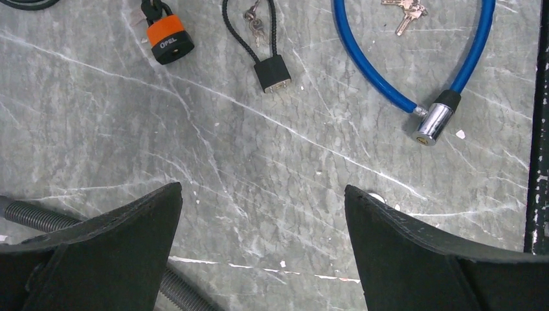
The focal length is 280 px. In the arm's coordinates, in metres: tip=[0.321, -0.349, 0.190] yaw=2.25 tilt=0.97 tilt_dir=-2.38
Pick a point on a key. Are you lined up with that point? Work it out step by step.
Key: pixel (414, 15)
Going straight down, the gripper lands at: (286, 184)
Gap right in the picture ≈ 0.144 m
Gap up in the picture ≈ 0.191 m
Picture right, in the arm's axes = (cos(yaw), sin(yaw)) = (cos(2.25), sin(2.25)) = (-0.628, 0.778)
Picture up, in the arm's axes = (-sin(yaw), cos(yaw)) = (-0.778, -0.628)
Move = gap right · picture right + gap up · picture up = 0.144 · (-0.628, 0.778) + 0.191 · (-0.778, -0.628) = (-0.239, -0.008) m
Goal = tip + move = (0.321, -0.349) + (-0.239, -0.008) = (0.082, -0.357) m
Length of the move = √((-0.239)² + (-0.008)²) = 0.239 m
Lined up (within 0.02 m)? 0.239 ≥ 0.02, so no
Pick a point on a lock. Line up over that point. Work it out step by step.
Lock: pixel (170, 40)
Going straight down, the gripper lands at: (286, 184)
Gap right in the picture ≈ -0.130 m
Gap up in the picture ≈ 0.159 m
Picture right, in the arm's axes = (cos(yaw), sin(yaw)) = (cos(2.25), sin(2.25)) = (-0.628, 0.778)
Picture up, in the arm's axes = (-sin(yaw), cos(yaw)) = (-0.778, -0.628)
Move = gap right · picture right + gap up · picture up = -0.130 · (-0.628, 0.778) + 0.159 · (-0.778, -0.628) = (-0.042, -0.201) m
Goal = tip + move = (0.321, -0.349) + (-0.042, -0.201) = (0.279, -0.550) m
Length of the move = √((-0.042)² + (-0.201)²) = 0.205 m
Lined up before moving (within 0.02 m)? 0.205 ≥ 0.02, so no
